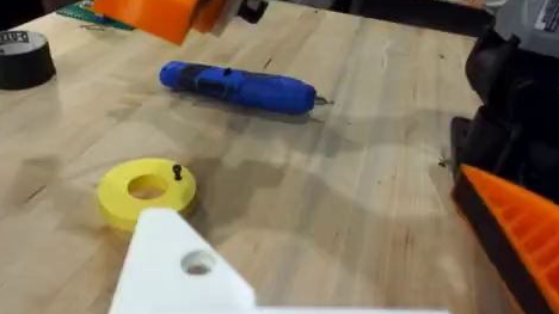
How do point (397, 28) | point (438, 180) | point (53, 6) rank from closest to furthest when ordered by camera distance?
1. point (438, 180)
2. point (397, 28)
3. point (53, 6)

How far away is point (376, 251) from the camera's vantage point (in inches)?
15.37

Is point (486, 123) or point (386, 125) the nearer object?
point (486, 123)

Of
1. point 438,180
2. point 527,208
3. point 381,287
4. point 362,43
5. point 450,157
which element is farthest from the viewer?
point 362,43

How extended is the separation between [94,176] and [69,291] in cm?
13.9

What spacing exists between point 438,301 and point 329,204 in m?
0.130

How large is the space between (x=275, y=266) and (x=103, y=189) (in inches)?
6.72

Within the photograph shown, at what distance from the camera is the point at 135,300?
4.58 inches

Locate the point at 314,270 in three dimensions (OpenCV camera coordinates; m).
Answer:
(0.029, 0.094, 0.364)

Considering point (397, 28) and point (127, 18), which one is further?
point (397, 28)

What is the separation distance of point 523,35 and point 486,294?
0.711 feet

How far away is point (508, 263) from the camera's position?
0.170 metres

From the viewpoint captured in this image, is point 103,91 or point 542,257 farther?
point 103,91

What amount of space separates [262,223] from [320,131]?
0.183 metres

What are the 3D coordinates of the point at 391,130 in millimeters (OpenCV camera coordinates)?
(142, -34, 566)

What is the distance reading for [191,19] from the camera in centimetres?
19.0

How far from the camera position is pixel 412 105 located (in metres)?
0.629

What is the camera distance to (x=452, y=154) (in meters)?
0.532

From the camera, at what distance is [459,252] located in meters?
0.402

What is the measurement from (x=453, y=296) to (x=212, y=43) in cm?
54.9

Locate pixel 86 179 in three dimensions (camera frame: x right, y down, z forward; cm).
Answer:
(-19.1, 2.2, 42.0)

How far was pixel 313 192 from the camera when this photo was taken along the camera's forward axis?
44.6 centimetres

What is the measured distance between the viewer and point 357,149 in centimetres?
52.0
